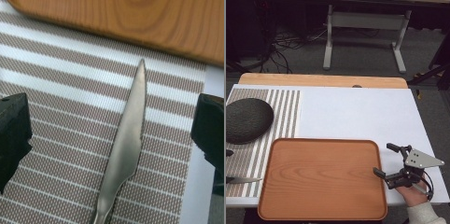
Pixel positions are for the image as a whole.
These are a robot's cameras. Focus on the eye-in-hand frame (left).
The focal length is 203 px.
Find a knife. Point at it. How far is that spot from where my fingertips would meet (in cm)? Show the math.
Where the fingertips would meet: at (115, 115), depth ~ 11.2 cm
Knife: at (127, 140), depth ~ 15.7 cm
Forward = object depth - fingertip depth = 15.7 - 11.2 = 4.5 cm
Right of the fingertips ~ 1.4 cm
Down from the fingertips ~ 2.0 cm
Total distance = sqrt(forward**2 + right**2 + down**2) = sqrt(4.5**2 + 1.4**2 + 2.0**2) = 5.1 cm
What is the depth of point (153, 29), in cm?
18.3
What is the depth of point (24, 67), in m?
0.18
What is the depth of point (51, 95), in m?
0.17
